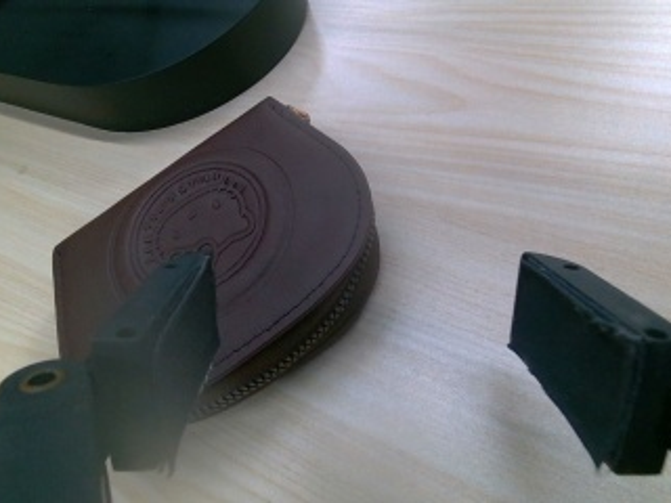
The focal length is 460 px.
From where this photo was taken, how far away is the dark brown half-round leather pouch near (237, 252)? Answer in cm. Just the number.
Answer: 13.8
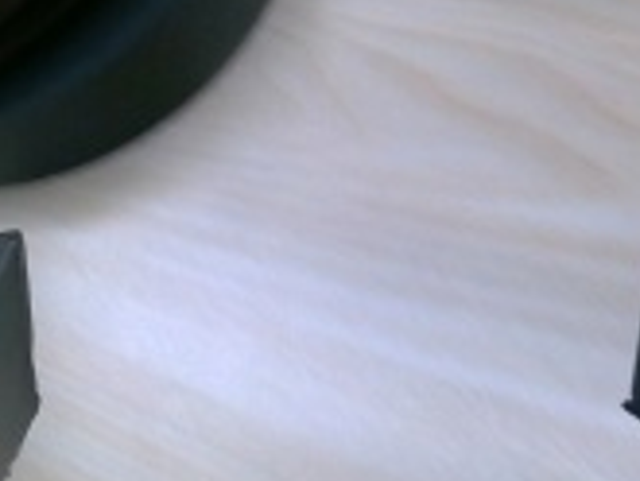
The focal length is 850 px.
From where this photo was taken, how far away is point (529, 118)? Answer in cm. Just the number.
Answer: 19.5
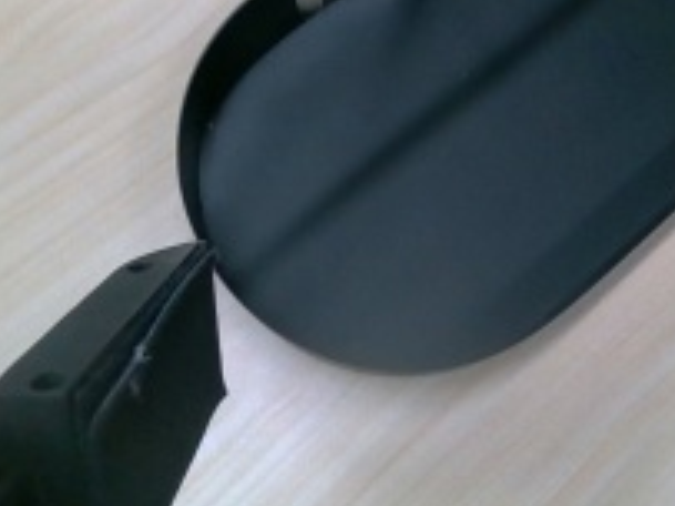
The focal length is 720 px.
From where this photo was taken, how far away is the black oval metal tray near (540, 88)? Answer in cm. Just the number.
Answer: 27.3
